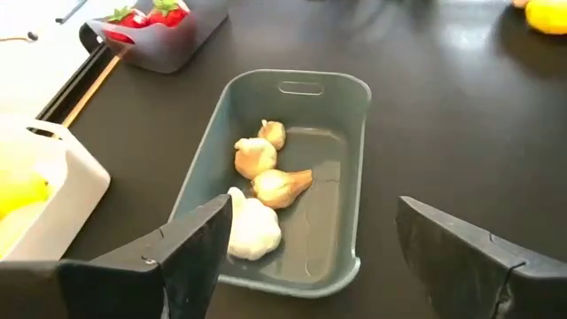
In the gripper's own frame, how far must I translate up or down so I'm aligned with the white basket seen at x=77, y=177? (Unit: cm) Down by 5.8 cm.
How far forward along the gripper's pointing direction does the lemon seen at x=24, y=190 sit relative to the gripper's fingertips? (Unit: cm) 18.3 cm.
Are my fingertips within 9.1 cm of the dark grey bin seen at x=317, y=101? No.
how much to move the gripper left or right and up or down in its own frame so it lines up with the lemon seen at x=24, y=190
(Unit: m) Left by 0.296 m and down by 0.078 m.
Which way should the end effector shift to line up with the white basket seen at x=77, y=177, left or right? Left.
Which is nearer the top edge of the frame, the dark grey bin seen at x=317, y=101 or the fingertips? The dark grey bin seen at x=317, y=101.
